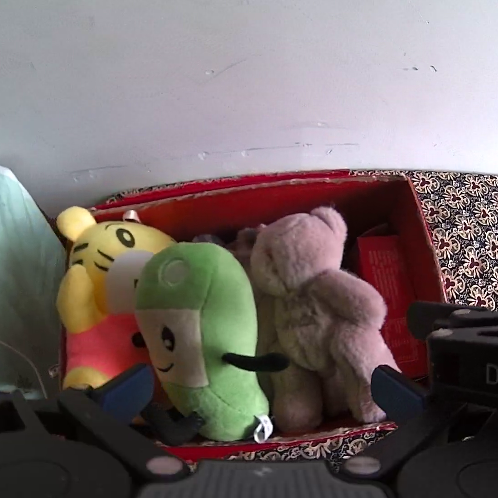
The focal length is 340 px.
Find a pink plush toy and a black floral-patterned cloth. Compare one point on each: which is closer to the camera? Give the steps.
Pink plush toy: at (329, 316), depth ≈ 22.1 cm
Black floral-patterned cloth: at (495, 228), depth ≈ 40.9 cm
Comparison: 22.1 < 40.9
Closer: pink plush toy
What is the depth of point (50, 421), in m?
0.08
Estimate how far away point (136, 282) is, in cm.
24.2
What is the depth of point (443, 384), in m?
0.09
